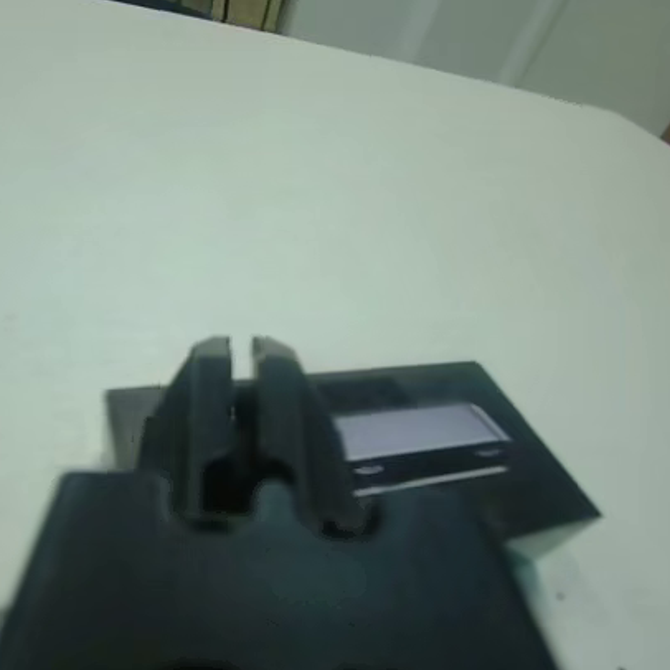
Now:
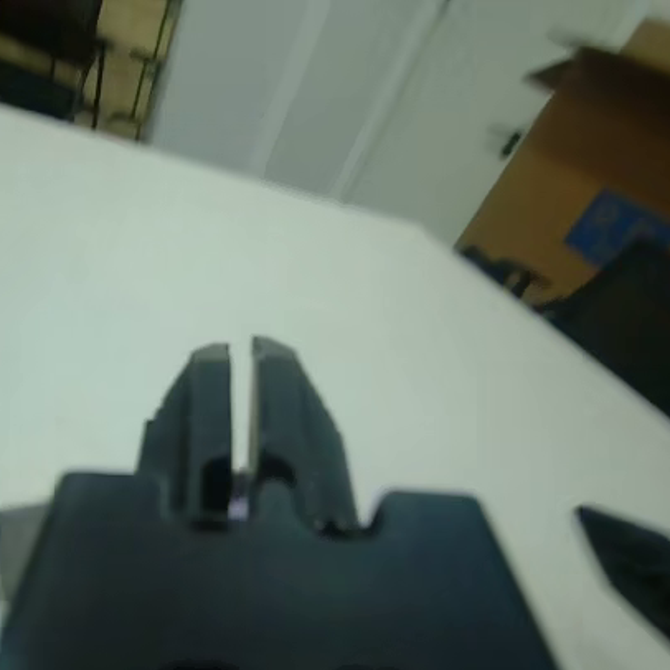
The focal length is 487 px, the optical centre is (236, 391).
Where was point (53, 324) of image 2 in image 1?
[171, 171]
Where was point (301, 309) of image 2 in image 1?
[483, 179]
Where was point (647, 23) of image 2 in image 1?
out of view
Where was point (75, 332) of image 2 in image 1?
[197, 182]
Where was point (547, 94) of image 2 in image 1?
out of view
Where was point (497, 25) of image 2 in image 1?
out of view
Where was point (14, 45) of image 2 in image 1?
out of view
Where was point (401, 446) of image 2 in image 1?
[637, 356]
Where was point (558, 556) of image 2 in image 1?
out of view
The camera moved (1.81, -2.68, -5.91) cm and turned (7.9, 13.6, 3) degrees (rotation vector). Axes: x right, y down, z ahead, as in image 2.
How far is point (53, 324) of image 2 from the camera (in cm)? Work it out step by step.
In image 1: (171, 171)
Lens distortion: small
Without the rotation = (171, 171) rotated by (-7.9, -13.6, -3) degrees = (44, 243)
Shift in y = 243 - 324 = -81 px
Pixels from centre = 243 - 391 = -148 px
Depth = (focal length · move down - pixels from centre · move ahead) / shift = (487 · (-2.68) - (-148) · (-5.91)) / (-81) = (-1305.16 - 874.68) / (-81) = -2179.84 / (-81) = 26.9 cm
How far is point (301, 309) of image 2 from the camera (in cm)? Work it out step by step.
In image 1: (483, 179)
Lens distortion: small
Without the rotation = (483, 179) rotated by (-7.9, -13.6, -3) degrees = (335, 260)
Shift in y = 260 - 309 = -49 px
Pixels from centre = 260 - 391 = -131 px
Depth = (focal length · move down - pixels from centre · move ahead) / shift = (487 · (-2.68) - (-131) · (-5.91)) / (-49) = (-1305.16 - 774.21) / (-49) = -2079.37 / (-49) = 42.4 cm
